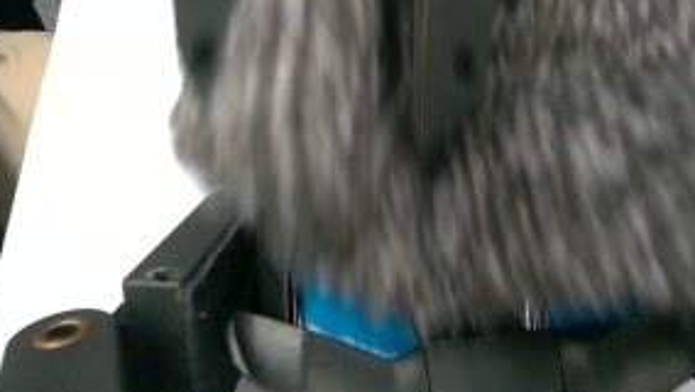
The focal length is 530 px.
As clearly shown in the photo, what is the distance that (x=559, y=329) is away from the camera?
0.065 meters

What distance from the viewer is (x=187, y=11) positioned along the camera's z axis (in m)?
0.059

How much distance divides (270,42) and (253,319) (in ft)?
0.111

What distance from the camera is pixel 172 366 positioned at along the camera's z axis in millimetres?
64

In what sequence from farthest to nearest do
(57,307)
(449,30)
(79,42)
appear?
1. (79,42)
2. (57,307)
3. (449,30)

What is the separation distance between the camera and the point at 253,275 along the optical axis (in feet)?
0.263

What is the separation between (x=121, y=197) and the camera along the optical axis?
0.121m

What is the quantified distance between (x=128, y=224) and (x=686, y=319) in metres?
0.104

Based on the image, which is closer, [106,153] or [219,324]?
[219,324]

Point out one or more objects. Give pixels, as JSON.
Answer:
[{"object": "sock", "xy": [617, 123]}]

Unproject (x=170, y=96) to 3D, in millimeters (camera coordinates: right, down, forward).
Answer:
(-42, -24, 131)

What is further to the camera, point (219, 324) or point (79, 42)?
point (79, 42)

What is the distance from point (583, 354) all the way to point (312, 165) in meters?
0.038

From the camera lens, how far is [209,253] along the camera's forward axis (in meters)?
0.070

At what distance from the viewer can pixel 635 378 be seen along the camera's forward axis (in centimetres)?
5.9

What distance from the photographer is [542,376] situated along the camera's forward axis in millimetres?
60

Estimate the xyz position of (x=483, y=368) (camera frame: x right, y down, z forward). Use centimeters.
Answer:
(1.6, 2.0, 6.1)

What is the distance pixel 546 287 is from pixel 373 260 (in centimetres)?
2.0
